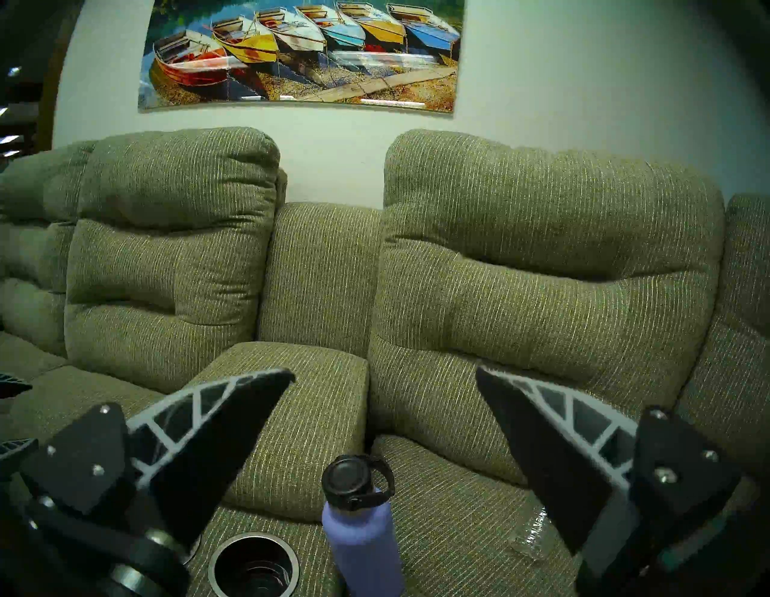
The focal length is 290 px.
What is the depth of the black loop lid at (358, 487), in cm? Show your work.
Actual size ~ 4.9 cm
Opposite edges: (353, 455), (362, 508)
Size in pixels = sqrt((362 - 353)**2 + (508 - 455)**2) = 54 px
Depth = focal length * actual size / size in pixels = 290 * 4.9 / 54 = 26.3 cm
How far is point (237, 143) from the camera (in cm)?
63.4
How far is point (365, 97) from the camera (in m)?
0.89
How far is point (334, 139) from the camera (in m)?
0.94
